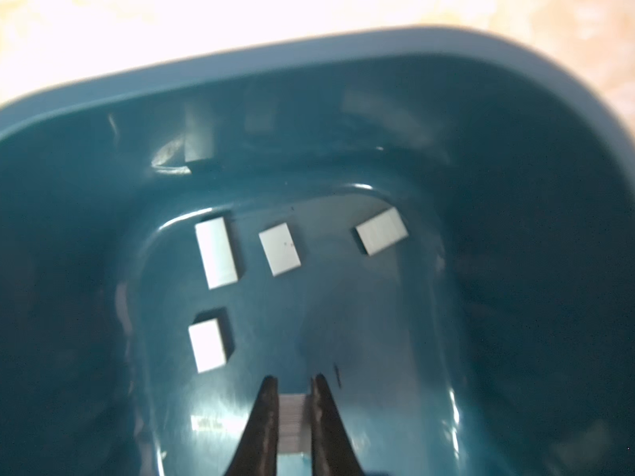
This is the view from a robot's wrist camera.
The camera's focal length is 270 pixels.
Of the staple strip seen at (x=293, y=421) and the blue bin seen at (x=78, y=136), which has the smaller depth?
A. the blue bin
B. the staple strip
A. the blue bin
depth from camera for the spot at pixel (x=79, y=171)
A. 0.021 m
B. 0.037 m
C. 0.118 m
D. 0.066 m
D. 0.066 m
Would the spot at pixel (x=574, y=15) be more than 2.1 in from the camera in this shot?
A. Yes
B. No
A. Yes
